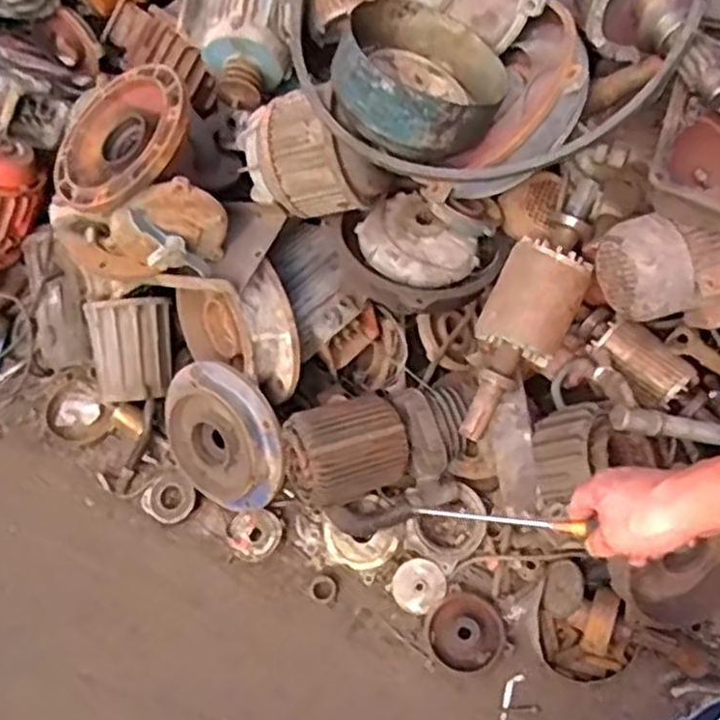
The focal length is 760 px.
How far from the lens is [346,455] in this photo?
123.2 centimetres

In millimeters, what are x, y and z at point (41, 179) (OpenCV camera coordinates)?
(-612, -347, 1465)

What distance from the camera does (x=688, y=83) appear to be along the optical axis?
1022 millimetres

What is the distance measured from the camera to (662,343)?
50.07 inches

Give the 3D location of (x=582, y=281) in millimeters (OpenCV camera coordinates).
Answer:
(359, -127, 1219)

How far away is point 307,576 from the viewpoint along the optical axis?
138.0 cm

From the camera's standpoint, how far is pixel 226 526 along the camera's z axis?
1.424m

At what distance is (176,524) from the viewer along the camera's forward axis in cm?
145.1

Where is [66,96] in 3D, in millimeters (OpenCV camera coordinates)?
(-544, -487, 1414)

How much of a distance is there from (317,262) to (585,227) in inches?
18.41

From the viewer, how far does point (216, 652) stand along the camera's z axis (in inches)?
53.71

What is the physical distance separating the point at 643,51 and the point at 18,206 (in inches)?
43.91

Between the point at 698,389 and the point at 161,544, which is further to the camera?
the point at 161,544

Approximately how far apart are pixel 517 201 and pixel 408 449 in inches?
18.60

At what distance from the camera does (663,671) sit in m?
1.235

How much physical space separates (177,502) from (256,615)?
26.2cm

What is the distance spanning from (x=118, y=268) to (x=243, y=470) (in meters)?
0.418

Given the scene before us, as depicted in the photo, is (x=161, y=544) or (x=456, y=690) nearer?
(x=456, y=690)

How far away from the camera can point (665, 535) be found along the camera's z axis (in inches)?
21.44

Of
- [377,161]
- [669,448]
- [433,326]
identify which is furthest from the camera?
[433,326]

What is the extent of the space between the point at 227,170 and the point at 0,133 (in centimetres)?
41.8

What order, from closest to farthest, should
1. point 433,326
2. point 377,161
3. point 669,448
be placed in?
point 377,161 → point 669,448 → point 433,326

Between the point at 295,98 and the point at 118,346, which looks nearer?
the point at 295,98
